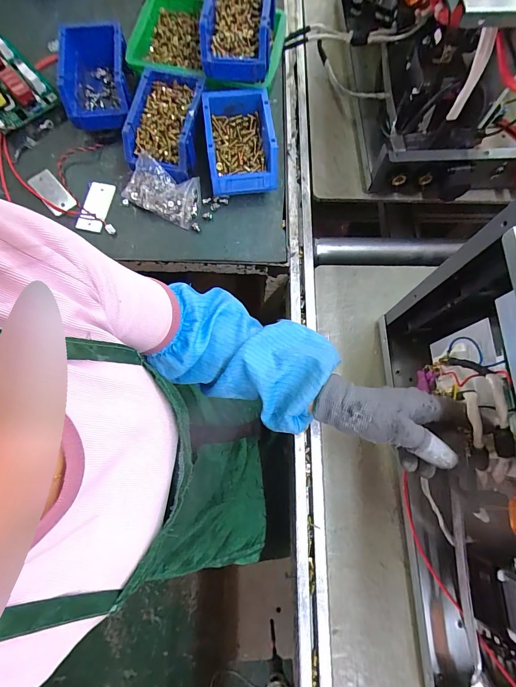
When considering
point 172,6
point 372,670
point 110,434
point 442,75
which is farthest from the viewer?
point 172,6

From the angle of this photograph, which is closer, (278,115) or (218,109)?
(218,109)

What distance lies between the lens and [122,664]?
100.0 centimetres

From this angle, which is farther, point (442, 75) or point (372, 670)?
point (442, 75)

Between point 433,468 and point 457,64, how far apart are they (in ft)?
1.949

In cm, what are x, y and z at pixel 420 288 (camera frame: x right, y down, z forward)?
(20.2, -6.9, 41.3)

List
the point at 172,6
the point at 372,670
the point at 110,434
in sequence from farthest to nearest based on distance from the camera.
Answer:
the point at 172,6 > the point at 372,670 > the point at 110,434

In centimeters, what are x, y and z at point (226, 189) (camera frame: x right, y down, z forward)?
(-5.2, -25.4, 55.2)

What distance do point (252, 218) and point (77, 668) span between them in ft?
4.493

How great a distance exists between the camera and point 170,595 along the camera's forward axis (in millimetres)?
1043

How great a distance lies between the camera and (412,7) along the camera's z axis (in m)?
0.548

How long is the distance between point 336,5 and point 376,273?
665mm

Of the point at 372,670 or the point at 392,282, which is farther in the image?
the point at 392,282

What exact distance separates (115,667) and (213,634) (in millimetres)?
329

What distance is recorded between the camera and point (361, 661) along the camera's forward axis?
42.5 centimetres

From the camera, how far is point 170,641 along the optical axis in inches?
40.11

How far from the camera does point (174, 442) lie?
1.002 ft

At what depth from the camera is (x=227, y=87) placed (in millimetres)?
534

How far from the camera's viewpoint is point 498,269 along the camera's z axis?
1.017 ft

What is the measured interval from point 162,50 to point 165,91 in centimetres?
10.6

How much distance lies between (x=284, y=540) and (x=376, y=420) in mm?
478

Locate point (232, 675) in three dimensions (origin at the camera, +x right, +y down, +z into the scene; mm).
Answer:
(-76, 1002, 1007)

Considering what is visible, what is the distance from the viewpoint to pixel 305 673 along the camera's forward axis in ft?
1.410
